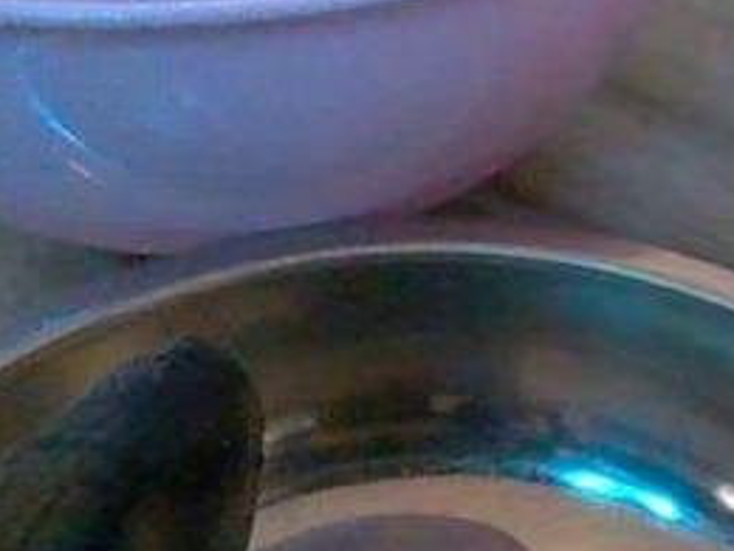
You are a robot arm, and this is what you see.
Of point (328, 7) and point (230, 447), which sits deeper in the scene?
point (328, 7)
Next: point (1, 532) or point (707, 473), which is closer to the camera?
point (1, 532)
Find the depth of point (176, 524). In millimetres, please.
79 mm
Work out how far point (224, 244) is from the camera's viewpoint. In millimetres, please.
138 mm
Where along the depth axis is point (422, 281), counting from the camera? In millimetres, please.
136 mm
